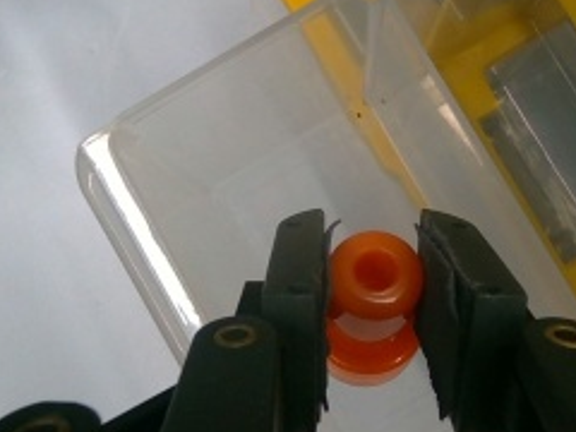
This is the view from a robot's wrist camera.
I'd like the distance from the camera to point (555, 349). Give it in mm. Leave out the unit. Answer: 66
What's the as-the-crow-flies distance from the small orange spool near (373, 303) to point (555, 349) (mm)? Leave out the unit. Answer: 35
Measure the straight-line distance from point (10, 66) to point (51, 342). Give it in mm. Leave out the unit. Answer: 166
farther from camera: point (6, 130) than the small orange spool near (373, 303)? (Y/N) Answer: Y
